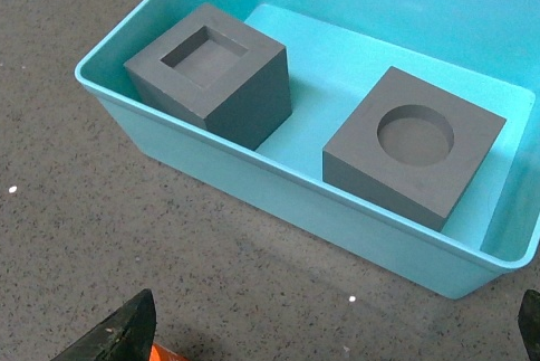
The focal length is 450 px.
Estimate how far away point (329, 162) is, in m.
0.300
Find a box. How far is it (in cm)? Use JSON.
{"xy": [359, 3], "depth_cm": 42.5}
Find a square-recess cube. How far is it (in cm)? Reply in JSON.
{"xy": [213, 73], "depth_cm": 35.0}
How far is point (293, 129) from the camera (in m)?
0.400
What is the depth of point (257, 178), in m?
0.302
